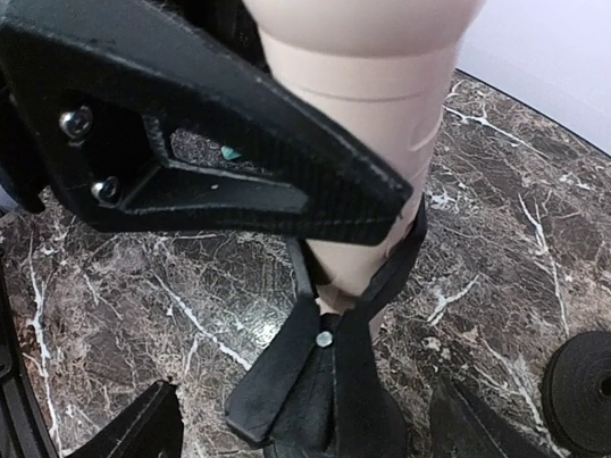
> which direction should the robot hand go, and how much, to face the beige microphone straight on
Use millimetres. Just the number. Positive means right and up.
(7, 90)
> Where along the depth axis is the beige microphone, counting from the camera (millimetres)? Just the number.
43
